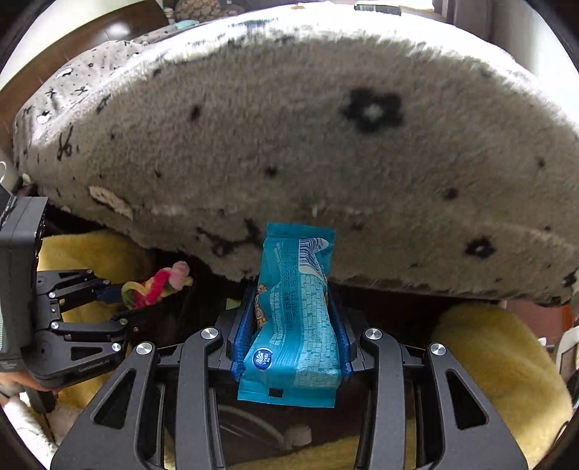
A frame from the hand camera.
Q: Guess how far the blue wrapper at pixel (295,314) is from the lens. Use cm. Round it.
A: Approximately 9 centimeters.
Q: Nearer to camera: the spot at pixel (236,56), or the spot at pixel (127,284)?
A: The spot at pixel (236,56).
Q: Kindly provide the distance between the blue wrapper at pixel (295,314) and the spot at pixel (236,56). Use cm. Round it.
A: Approximately 14 centimeters.
